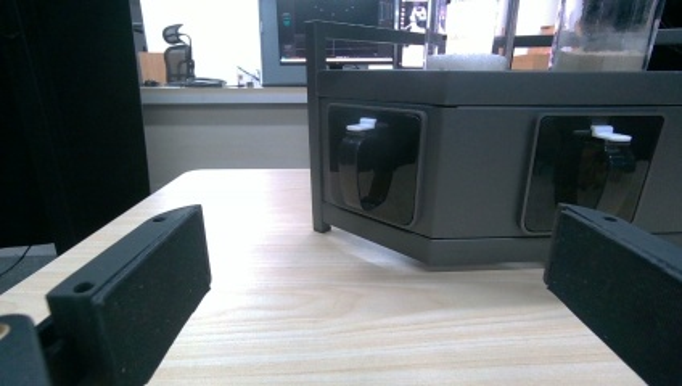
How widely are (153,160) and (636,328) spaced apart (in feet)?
5.900

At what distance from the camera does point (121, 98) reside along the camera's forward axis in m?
1.239

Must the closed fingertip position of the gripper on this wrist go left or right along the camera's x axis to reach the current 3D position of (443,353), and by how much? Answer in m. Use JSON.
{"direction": "right", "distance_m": 0.045}

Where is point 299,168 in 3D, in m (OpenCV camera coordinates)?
(-0.188, -0.118, 1.670)

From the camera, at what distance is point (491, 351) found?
0.186m

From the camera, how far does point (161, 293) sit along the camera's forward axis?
73 millimetres

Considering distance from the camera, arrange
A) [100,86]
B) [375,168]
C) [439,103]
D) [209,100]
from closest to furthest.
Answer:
[439,103]
[375,168]
[100,86]
[209,100]

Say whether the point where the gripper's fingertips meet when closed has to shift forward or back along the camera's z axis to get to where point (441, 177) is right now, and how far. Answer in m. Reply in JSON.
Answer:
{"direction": "forward", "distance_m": 0.119}

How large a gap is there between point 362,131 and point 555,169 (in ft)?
0.436

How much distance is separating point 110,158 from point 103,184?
10.3cm

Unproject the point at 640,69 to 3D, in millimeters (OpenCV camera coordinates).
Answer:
(208, -85, 238)

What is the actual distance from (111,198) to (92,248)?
1.191 meters

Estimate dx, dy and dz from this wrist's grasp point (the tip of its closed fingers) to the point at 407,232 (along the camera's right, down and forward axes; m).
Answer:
(0.040, 0.023, 0.147)

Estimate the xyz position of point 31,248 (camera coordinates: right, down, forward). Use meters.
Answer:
(-1.191, 0.215, 1.337)

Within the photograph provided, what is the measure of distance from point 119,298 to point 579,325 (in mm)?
238

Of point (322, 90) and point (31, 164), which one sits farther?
point (31, 164)

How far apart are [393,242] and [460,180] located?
7.1cm

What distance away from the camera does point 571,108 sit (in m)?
0.222

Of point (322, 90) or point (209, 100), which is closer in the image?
point (322, 90)

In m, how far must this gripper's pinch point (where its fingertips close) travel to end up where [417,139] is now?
0.135

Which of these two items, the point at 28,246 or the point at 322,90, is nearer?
the point at 322,90

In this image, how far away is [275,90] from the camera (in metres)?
1.548

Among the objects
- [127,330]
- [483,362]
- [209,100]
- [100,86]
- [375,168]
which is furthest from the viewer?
[209,100]

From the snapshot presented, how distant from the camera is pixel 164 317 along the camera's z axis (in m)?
0.074

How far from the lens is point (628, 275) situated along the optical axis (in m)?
0.071

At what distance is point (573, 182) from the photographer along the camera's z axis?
23.3cm

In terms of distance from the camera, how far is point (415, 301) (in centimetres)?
23.0
